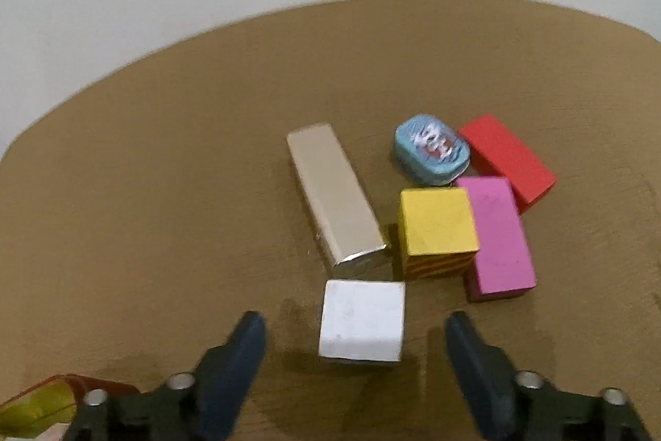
Query: Seen from the camera, does reaching the red block at (506, 160) from its left put the hand between the white block at (362, 321) and the red block at (506, 160)?
Result: Yes.
Query: For a viewer looking at a mirror reflection of this photo, which item sits on the left-hand side, the pink block at (499, 236) or the white block at (362, 321)?
Result: The pink block.
